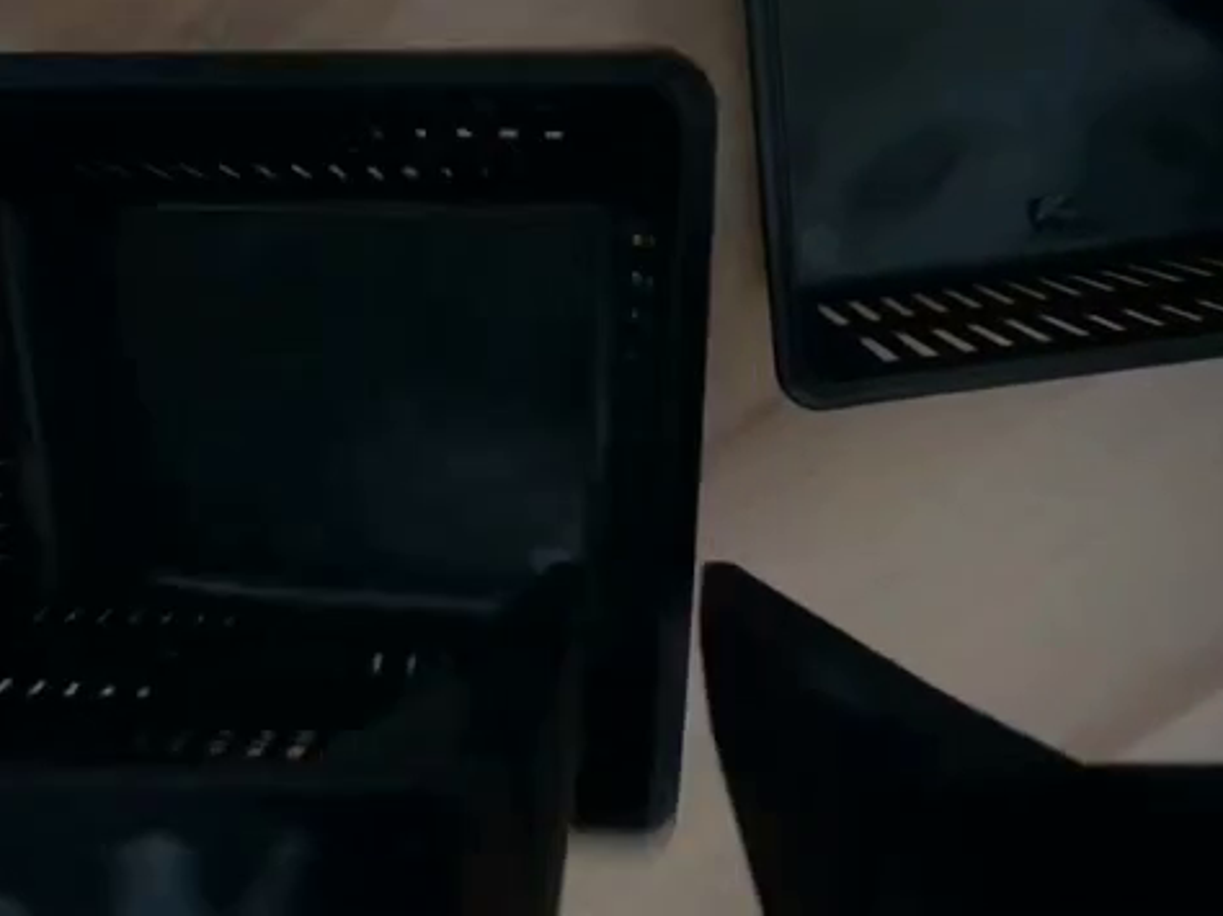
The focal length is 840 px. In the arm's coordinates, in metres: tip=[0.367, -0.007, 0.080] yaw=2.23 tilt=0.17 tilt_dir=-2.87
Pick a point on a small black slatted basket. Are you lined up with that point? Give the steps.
Small black slatted basket: pixel (210, 401)
Spot straight below the gripper: (606, 492)
Gap right in the picture ≈ -0.084 m
Gap up in the picture ≈ 0.019 m
Picture right, in the arm's axes = (cos(yaw), sin(yaw)) = (cos(2.23), sin(2.23)) = (-0.612, 0.790)
Picture up, in the arm's axes = (-sin(yaw), cos(yaw)) = (-0.790, -0.612)
Move = gap right × picture right + gap up × picture up = -0.084 × (-0.612, 0.790) + 0.019 × (-0.790, -0.612) = (0.036, -0.078) m
Target = tip + move = (0.367, -0.007) + (0.036, -0.078) = (0.403, -0.085) m
Length of the move = √(0.036² + (-0.078)²) = 0.086 m
Lined up (within 0.02 m)? 0.086 ≥ 0.02, so no
